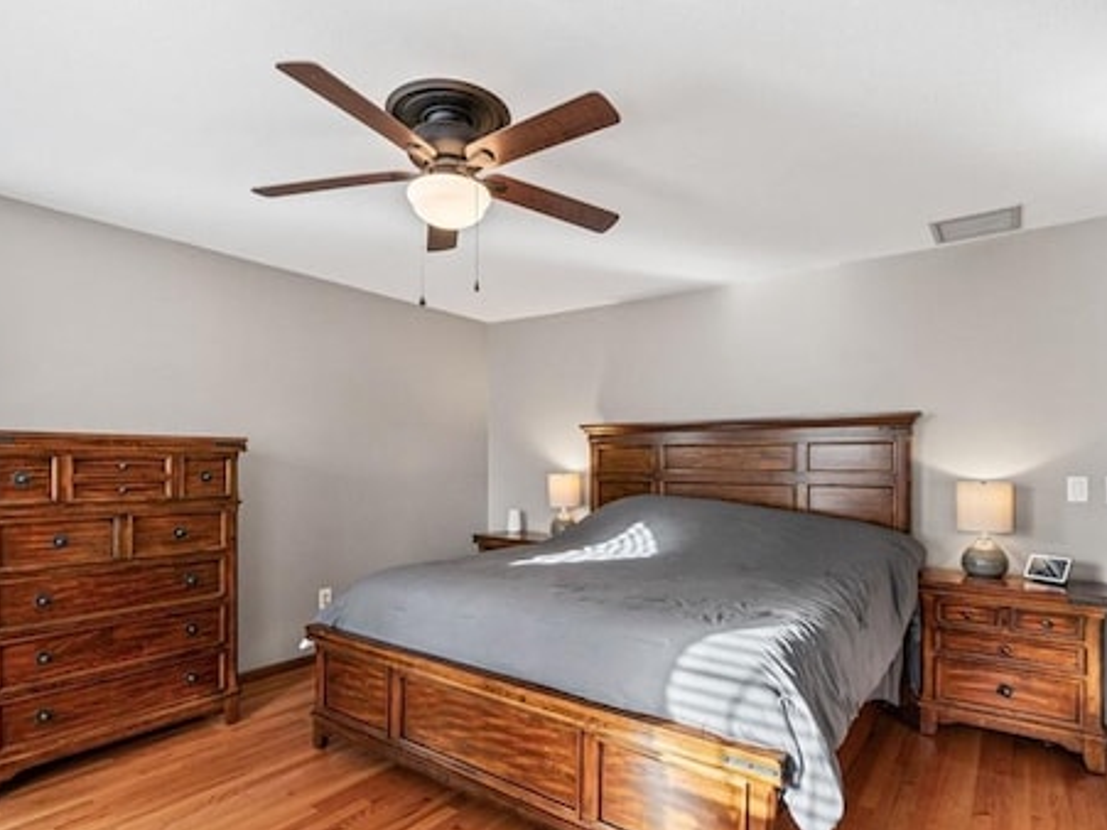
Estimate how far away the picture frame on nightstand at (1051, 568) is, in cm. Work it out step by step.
Edges: (1023, 570), (1071, 570)
True span ≈ 22.3 cm
Apparent span = 1071 - 1023 = 48 px
Focal length ≈ 680 px
Depth = focal length × true span / apparent span = 680 × 22.3 / 48 = 315.9 cm
